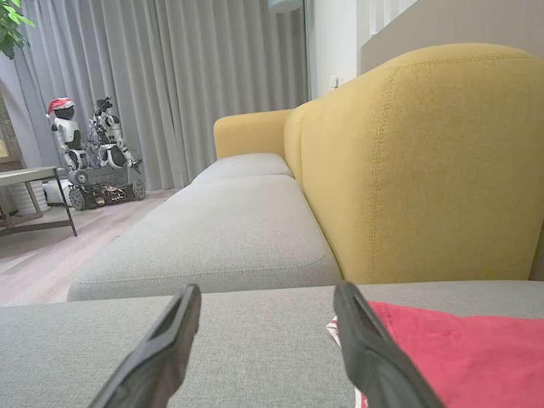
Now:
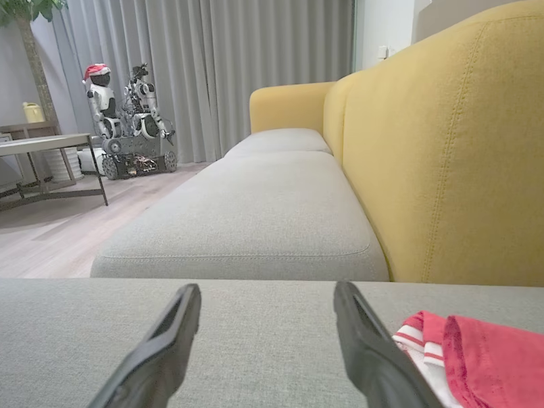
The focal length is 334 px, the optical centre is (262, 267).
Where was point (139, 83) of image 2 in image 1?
[104, 115]
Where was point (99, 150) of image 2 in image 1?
[65, 182]
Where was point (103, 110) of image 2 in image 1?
[68, 142]
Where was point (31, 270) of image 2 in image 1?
[1, 304]
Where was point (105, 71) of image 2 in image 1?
[69, 104]
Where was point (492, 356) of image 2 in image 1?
[394, 327]
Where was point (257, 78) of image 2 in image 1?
[219, 106]
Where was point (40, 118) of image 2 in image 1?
[4, 153]
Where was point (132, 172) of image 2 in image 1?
[100, 202]
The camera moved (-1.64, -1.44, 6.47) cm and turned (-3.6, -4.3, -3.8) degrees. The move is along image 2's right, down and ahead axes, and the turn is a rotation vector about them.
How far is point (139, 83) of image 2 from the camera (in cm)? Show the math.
In image 1: (104, 115)
Lens distortion: small
Corrected for the turn = (104, 115) rotated by (3.6, 4.3, 3.8) degrees = (140, 85)
Shift in y = 85 - 83 = 2 px, too small to triangulate
Estimated depth ≈ 310.1 cm
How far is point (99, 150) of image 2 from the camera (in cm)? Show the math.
In image 1: (65, 182)
Lens distortion: small
Corrected for the turn = (65, 182) rotated by (3.6, 4.3, 3.8) degrees = (101, 151)
Shift in x = 101 - 99 = 2 px, too small to triangulate
Estimated depth ≈ 321.0 cm
